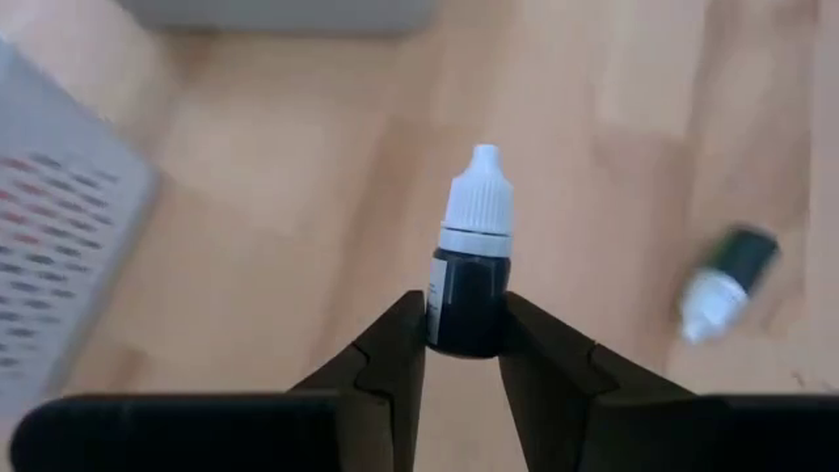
Were the two exactly the same model, which would appear tinier in this gripper's view, the grater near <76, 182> or the white cap near <476, 234>?
(A) the white cap (B) the grater
Answer: (B)
If the grater shifted slightly right in the frame, would the horizontal distance between the grater and the small bottle near <467, 315> shrink?
(A) yes (B) no
Answer: (A)
If you slide a sheet of paper up over the printed photo from its bottom edge, which of the small bottle near <467, 315> or the grater gets hidden first?
(A) the small bottle (B) the grater
Answer: (A)
If the wrist rolled 180 degrees so the camera is upside down, would the grater show up to the right or left of the white cap near <476, 234>?
(A) right (B) left
Answer: (A)
Of the statements the grater is nearer or the white cap near <476, 234> is nearer, regarding closeness to the lens, which one holds?
(A) the white cap is nearer (B) the grater is nearer
Answer: (A)
